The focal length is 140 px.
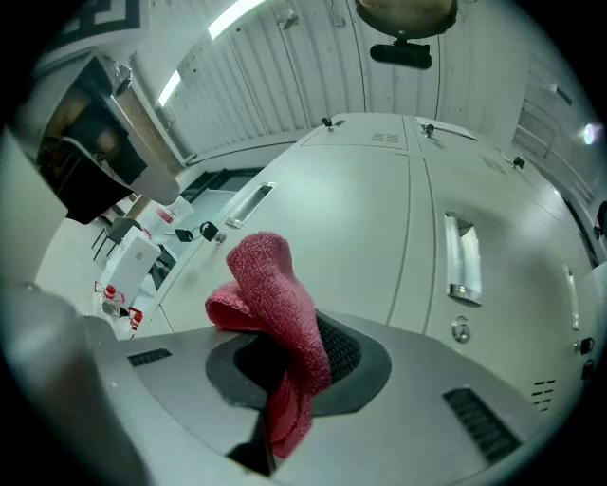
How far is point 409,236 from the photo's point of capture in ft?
0.408

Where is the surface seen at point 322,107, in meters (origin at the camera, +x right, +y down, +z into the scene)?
(0.226, -1.514, 1.285)

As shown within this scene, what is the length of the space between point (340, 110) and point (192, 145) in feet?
12.873

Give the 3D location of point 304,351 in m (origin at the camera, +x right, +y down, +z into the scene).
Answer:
(0.001, 0.059, 0.065)

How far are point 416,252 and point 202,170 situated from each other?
4.353 metres

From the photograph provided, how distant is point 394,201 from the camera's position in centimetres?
15.4

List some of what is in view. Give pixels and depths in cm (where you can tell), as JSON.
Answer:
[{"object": "locker door", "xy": [351, 210], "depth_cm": 16.2}, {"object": "pink cloth", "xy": [270, 305]}]

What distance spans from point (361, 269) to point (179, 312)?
0.709ft

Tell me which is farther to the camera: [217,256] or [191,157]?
[191,157]

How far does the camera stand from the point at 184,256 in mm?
190

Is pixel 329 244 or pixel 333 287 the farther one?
pixel 329 244

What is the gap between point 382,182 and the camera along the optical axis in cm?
17.8

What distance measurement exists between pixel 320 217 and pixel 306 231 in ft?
0.077

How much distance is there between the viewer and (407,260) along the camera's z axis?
4.42 inches

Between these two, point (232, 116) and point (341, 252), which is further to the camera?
point (232, 116)

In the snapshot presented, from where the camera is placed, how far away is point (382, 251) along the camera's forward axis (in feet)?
0.408

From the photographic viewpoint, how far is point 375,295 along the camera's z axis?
104 millimetres

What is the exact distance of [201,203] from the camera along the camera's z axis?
2134 millimetres
